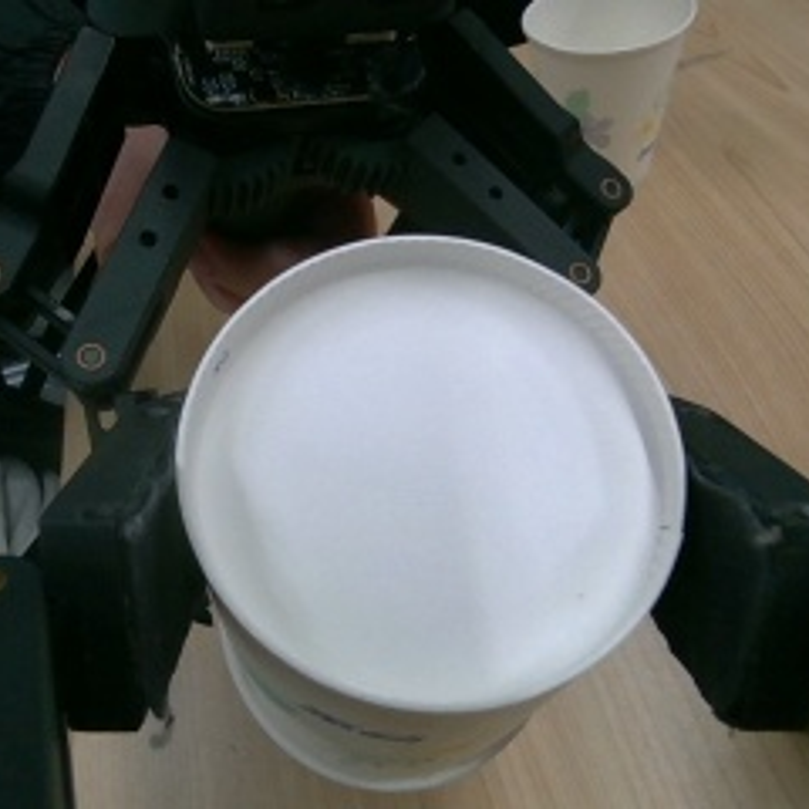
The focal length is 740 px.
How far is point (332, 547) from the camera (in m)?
0.074
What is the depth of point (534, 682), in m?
0.068
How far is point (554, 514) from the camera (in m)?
0.075
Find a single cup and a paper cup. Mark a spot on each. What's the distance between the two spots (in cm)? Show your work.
Single cup: pixel (608, 58), depth ~ 30.0 cm
Paper cup: pixel (423, 470), depth ~ 7.7 cm
Difference across the image ~ 17.8 cm
Depth difference = 30.0 - 7.7 = 22.3 cm
Distance = sqrt(difference across the image**2 + depth difference**2) = sqrt(17.8**2 + 22.3**2) = 28.5 cm
